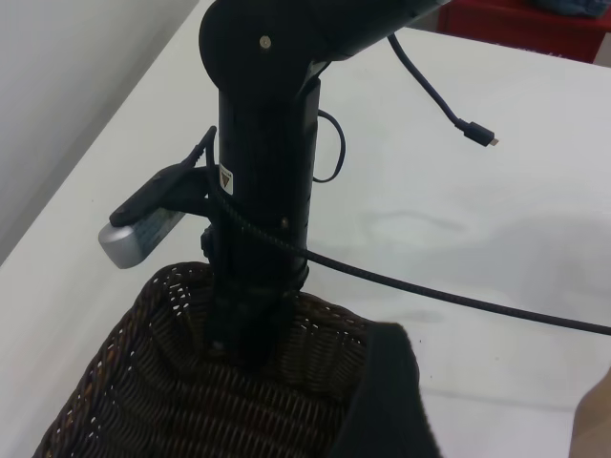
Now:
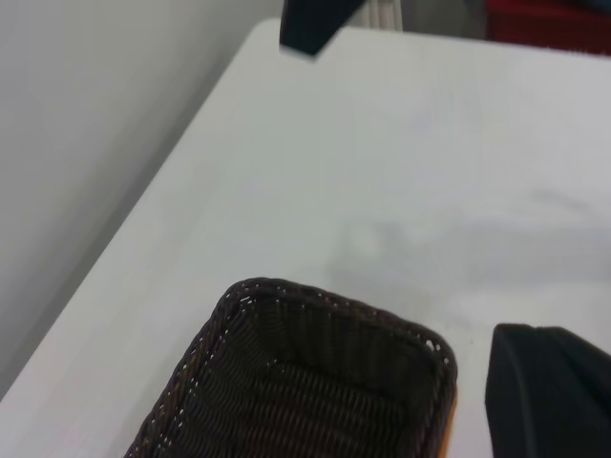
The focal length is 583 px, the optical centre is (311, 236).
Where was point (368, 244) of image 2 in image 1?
[312, 234]
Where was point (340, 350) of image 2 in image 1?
[279, 349]
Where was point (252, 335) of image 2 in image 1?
[181, 330]
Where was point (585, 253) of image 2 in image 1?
[536, 253]
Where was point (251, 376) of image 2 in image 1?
[178, 375]
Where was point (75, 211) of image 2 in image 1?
out of view
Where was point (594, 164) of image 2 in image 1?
[546, 162]
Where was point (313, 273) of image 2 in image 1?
hidden
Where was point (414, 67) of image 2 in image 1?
[368, 49]
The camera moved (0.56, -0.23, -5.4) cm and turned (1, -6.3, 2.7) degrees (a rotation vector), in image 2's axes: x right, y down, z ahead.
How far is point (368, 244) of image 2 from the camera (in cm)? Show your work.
Same point in image 1: (312, 234)
Lens distortion: small
Corrected for the turn = (312, 234) rotated by (-1, 6.3, -2.7) degrees = (377, 243)
Shift in x = 377 - 368 = 9 px, too small to triangulate
Depth by eye ~ 69.0 cm
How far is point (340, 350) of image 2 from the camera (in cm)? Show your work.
Same point in image 1: (279, 349)
Lens distortion: small
Corrected for the turn = (279, 349) rotated by (-1, 6.3, -2.7) degrees = (349, 360)
Shift in y = 360 - 350 = 10 px
Pixels from centre = 360 - 236 = 124 px
Depth = (focal length * move down - pixels from centre * move ahead) / shift = (583 * (-0.23) - 124 * (-5.4)) / 10 = (-134.09 - (-669.6)) / 10 = 535.51 / 10 = 53.6 cm
